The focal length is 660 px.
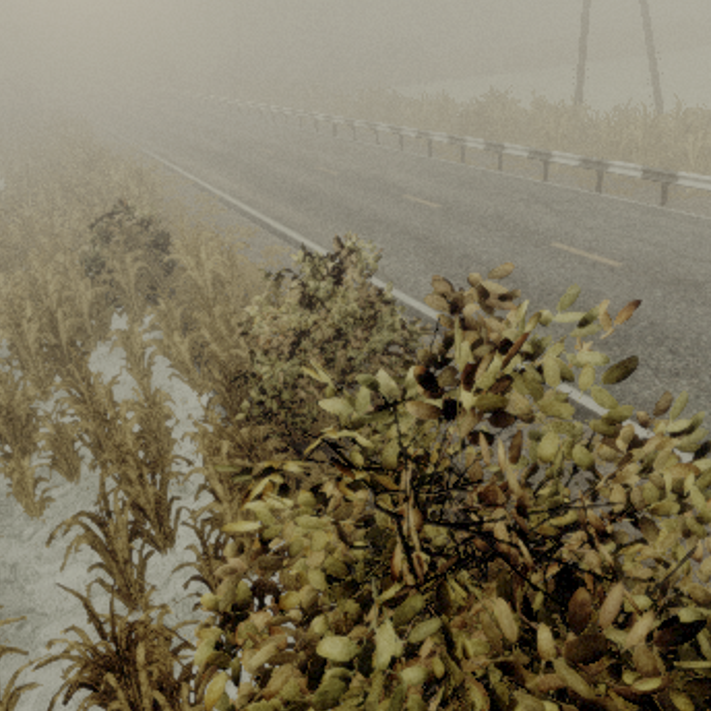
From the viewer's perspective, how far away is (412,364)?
3.83 metres

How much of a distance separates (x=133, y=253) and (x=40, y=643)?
310 inches

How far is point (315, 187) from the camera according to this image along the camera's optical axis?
67.8ft

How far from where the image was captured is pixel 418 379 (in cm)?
274

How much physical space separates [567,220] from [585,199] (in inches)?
77.8

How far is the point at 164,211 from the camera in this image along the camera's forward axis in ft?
68.3

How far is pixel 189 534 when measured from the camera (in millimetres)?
7876

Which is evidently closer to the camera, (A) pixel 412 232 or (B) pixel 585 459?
(B) pixel 585 459

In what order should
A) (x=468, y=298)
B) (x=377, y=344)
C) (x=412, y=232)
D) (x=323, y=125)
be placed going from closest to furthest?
(x=468, y=298), (x=377, y=344), (x=412, y=232), (x=323, y=125)

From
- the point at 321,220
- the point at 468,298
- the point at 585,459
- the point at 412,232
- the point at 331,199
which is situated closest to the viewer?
the point at 585,459

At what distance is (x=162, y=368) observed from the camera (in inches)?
463

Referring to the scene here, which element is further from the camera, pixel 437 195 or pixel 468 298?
pixel 437 195

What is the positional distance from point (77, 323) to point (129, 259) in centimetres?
197

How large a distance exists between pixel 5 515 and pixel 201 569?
3798 millimetres

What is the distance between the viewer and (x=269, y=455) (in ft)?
23.3

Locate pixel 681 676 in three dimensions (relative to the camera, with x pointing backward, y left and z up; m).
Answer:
(-2.90, -1.39, -1.38)

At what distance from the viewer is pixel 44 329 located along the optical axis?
10.6 m

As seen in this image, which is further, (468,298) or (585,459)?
(468,298)
